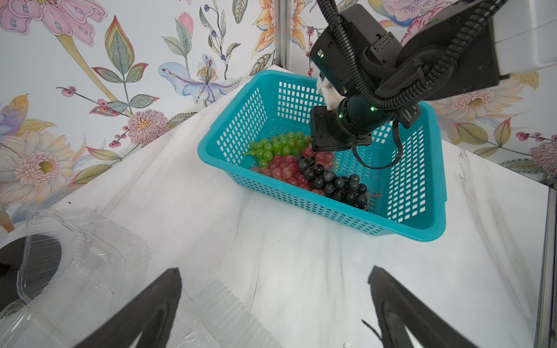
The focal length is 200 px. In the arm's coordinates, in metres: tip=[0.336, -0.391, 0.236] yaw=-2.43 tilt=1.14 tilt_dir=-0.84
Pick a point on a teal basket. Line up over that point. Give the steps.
Teal basket: pixel (269, 109)
Where the gripper would land: (280, 315)
Error right in the picture ≈ -0.021 m
Error up in the picture ≈ 0.380 m
Picture right, in the arm's axes = (cos(yaw), sin(yaw)) = (cos(-2.43), sin(-2.43)) = (-0.757, -0.653)
Picture up, in the arm's axes = (-sin(yaw), cos(yaw)) = (0.653, -0.757)
Move = error right × picture right + error up × picture up = -0.021 × (-0.757, -0.653) + 0.380 × (0.653, -0.757) = (0.264, -0.274) m
Goal = tip + move = (0.336, -0.391) + (0.264, -0.274) = (0.600, -0.665) m
Distance to move = √(0.264² + (-0.274)²) = 0.380 m
Lined up before moving (within 0.02 m)? 0.380 ≥ 0.02, so no
